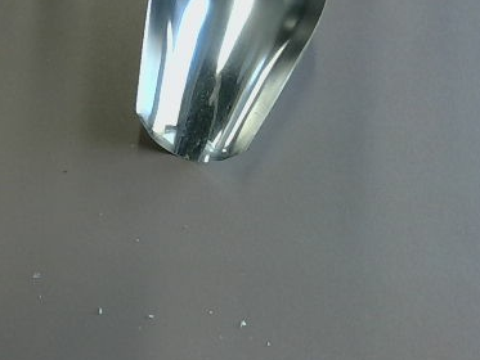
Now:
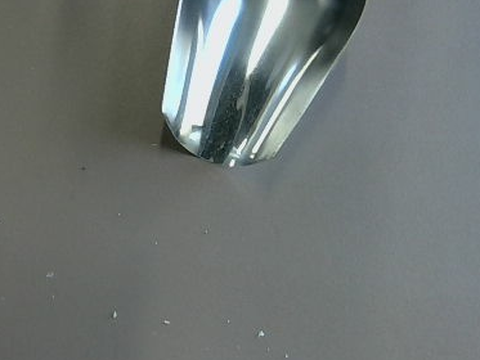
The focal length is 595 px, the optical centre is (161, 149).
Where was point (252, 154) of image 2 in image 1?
[225, 149]
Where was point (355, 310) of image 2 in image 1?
[334, 296]
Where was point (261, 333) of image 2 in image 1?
[243, 323]
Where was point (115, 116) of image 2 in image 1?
[93, 119]
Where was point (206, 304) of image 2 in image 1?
[189, 296]
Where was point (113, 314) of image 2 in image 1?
[99, 311]
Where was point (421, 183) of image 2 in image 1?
[393, 169]
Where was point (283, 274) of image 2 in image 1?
[263, 264]
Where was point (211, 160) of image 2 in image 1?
[187, 157]
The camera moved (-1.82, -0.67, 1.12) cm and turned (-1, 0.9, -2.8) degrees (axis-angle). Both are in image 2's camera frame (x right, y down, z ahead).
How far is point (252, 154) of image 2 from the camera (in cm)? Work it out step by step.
Same point in image 1: (225, 149)
Lens distortion: small
With the camera's turn undone = (225, 149) rotated by (1, -0.9, 2.8) degrees = (216, 142)
Parallax in x = 216 - 252 = -36 px
Pixels from centre = 216 - 161 = 55 px
Depth = (focal length × move right - pixels from centre × move ahead) / parallax = (595 × (-1.82) - 55 × 1.12) / (-36) = (-1082.9 - 61.6) / (-36) = -1144.5 / (-36) = 31.8 cm
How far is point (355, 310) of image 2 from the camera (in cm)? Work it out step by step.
Same point in image 1: (334, 296)
Lens distortion: small
With the camera's turn undone = (334, 296) rotated by (1, -0.9, 2.8) degrees = (316, 292)
Parallax in x = 316 - 355 = -39 px
Pixels from centre = 316 - 161 = 155 px
Depth = (focal length × move right - pixels from centre × move ahead) / parallax = (595 × (-1.82) - 155 × 1.12) / (-39) = (-1082.9 - 173.6) / (-39) = -1256.5 / (-39) = 32.2 cm
